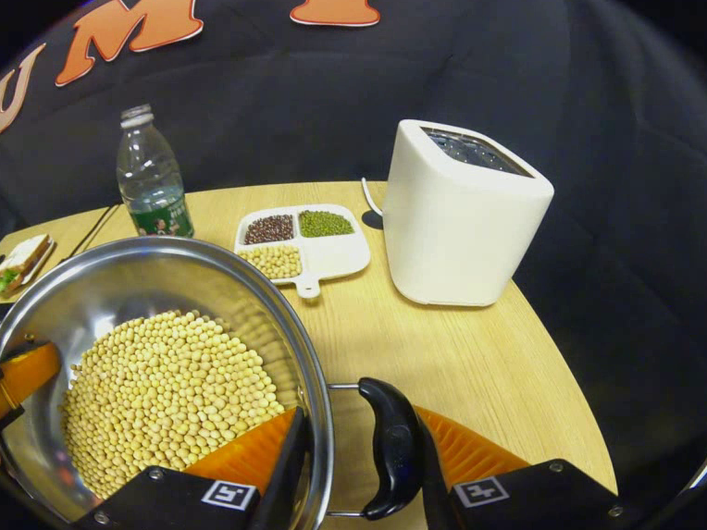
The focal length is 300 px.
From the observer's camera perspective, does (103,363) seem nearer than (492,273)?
Yes

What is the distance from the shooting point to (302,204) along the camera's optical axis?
0.415 m

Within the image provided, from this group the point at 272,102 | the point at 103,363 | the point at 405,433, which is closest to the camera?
the point at 405,433

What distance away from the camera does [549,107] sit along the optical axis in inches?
16.68

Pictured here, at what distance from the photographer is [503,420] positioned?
0.570 feet

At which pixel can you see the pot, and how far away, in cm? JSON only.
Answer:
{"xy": [145, 279], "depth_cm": 18.6}

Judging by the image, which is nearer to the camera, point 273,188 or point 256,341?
point 256,341

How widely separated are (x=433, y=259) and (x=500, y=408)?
145 millimetres

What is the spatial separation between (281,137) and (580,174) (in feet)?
1.848

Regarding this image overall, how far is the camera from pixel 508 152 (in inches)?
9.94

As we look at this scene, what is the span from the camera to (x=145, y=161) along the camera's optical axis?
0.580 feet

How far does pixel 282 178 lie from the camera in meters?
0.520

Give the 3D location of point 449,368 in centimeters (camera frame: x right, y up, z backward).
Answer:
(7.6, -9.2, -21.3)

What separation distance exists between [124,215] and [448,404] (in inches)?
21.16

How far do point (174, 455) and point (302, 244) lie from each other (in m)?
0.248

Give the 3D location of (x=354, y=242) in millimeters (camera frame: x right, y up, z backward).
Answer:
(2, 27, -316)

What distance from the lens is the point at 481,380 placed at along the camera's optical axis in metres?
0.204

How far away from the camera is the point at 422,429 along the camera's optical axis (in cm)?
10.4

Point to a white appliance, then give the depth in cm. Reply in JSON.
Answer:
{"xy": [465, 215], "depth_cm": 19.9}
